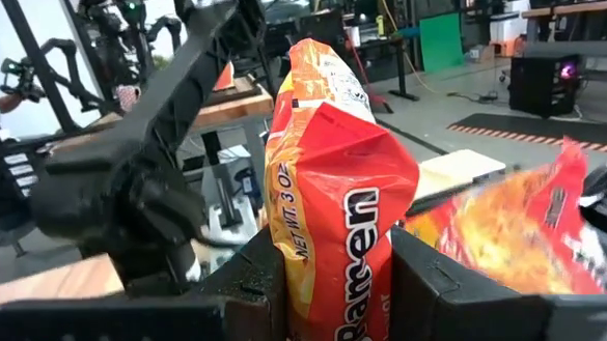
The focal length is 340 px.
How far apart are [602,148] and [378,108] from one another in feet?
7.023

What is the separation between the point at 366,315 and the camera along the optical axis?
0.081 meters

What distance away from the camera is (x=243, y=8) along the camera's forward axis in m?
0.375

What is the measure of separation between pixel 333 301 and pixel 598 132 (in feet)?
9.976

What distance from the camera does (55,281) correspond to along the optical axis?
34.1 cm

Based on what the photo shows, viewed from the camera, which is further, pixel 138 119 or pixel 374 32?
pixel 374 32

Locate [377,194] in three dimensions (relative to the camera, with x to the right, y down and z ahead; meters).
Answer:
(0.016, 0.005, 0.074)

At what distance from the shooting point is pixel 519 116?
9.431 ft

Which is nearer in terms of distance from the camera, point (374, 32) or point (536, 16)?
point (536, 16)

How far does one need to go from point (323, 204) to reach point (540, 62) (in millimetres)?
3324

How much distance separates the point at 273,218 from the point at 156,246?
193 millimetres

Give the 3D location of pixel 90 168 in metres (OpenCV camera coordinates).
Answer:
(-0.131, -0.001, 0.208)

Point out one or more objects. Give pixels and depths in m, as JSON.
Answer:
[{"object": "orange noodle packet", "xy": [331, 195], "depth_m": 0.071}]

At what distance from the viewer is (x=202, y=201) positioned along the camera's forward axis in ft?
0.931

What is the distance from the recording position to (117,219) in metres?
0.223

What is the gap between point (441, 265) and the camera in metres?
0.069

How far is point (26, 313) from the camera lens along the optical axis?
35mm

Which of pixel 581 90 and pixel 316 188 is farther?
pixel 581 90
